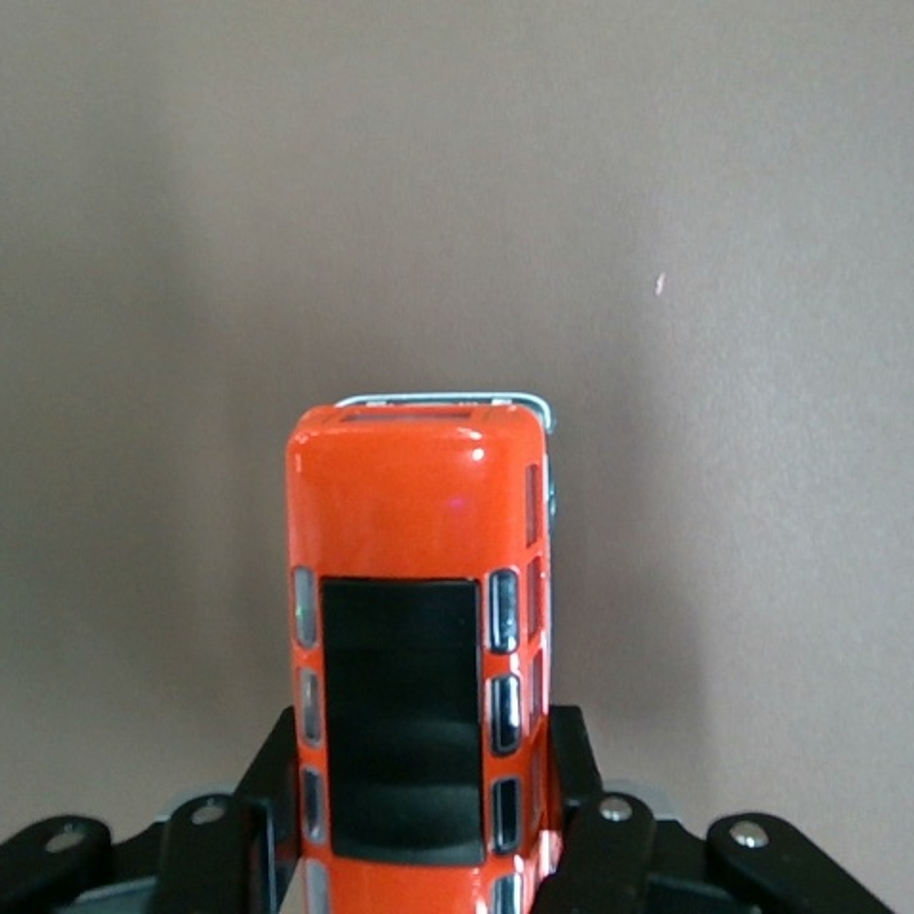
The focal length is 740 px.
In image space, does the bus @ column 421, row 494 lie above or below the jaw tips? Above.
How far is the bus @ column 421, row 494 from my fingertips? 0.074 m.
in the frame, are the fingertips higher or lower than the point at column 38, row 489 Lower.
